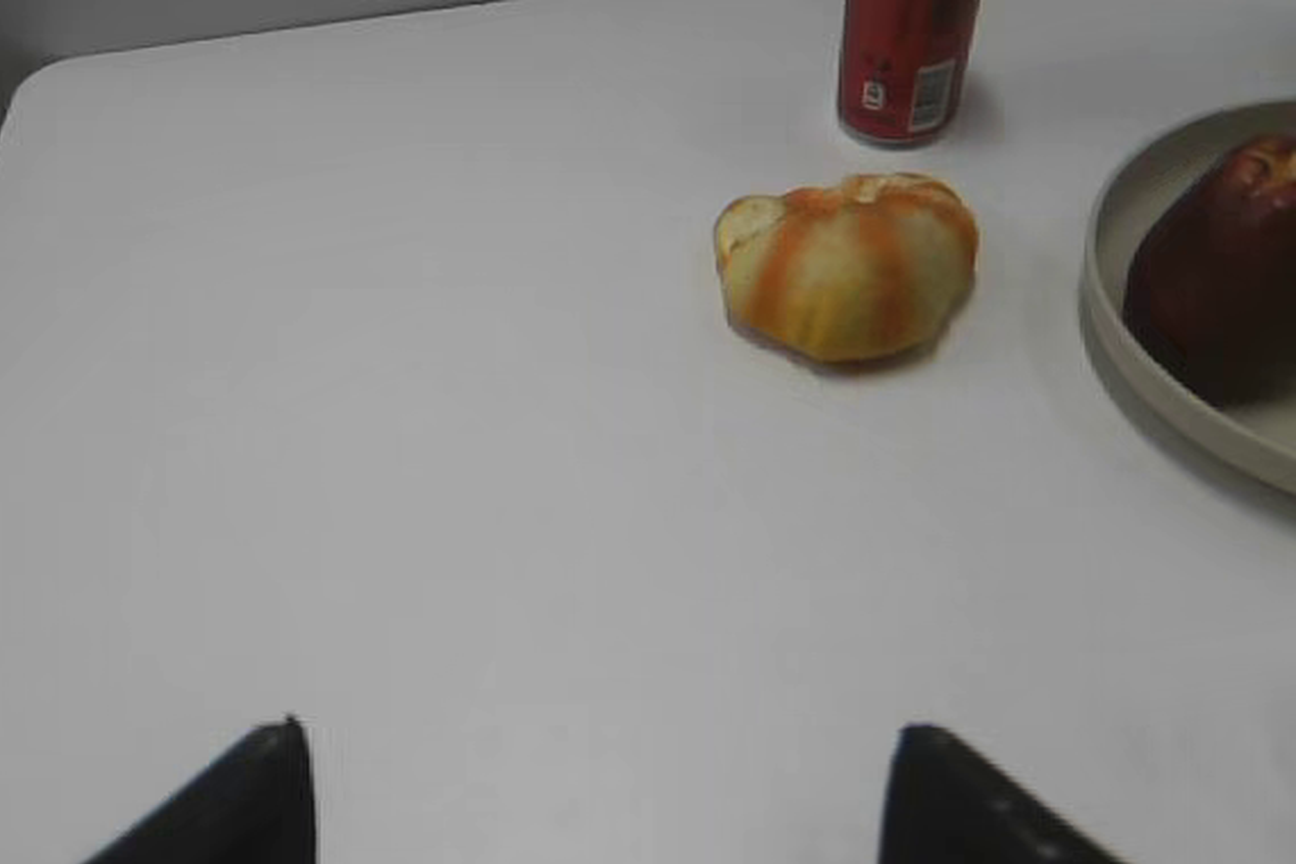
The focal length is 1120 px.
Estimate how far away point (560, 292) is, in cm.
46.2
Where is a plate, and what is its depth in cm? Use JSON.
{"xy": [1253, 437], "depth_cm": 35.5}
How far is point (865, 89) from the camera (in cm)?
48.8
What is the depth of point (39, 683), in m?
0.37
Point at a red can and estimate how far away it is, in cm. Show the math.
Pixel: (903, 46)
Opposite edges: (842, 72), (962, 72)
Size in the image = 962 - 842 = 120 px
Actual size: about 5.0 cm
Distance from the camera = focal length * actual size / size in the image = 1120 * 5.0 / 120 = 46.7 cm
